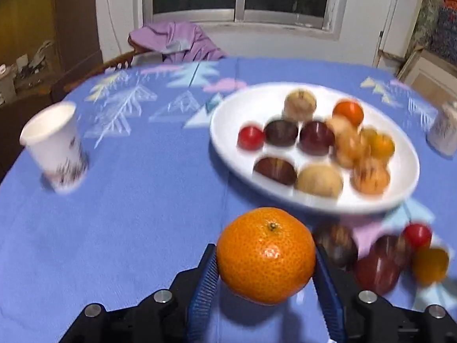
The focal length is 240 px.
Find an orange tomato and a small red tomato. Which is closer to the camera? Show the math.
Orange tomato: pixel (346, 107), depth ≈ 29.9 cm
Small red tomato: pixel (251, 137), depth ≈ 25.5 cm
Comparison: 25.5 < 29.9
Answer: small red tomato
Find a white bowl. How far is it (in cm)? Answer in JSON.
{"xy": [258, 104], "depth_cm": 33.0}
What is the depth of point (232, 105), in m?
0.30
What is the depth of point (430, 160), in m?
0.33
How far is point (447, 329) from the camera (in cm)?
5.3
